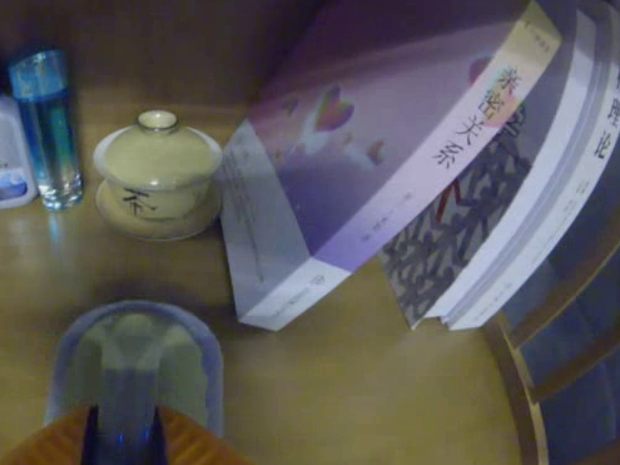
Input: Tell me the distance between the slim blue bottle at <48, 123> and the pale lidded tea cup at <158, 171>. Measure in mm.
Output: They're about 80 mm apart.
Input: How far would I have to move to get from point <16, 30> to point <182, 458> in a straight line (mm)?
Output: About 277 mm.
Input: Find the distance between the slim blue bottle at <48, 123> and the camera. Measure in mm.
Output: Around 200 mm.
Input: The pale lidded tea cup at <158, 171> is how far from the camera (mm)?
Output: The pale lidded tea cup at <158, 171> sits about 218 mm away.
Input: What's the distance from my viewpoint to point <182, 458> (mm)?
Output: About 96 mm.
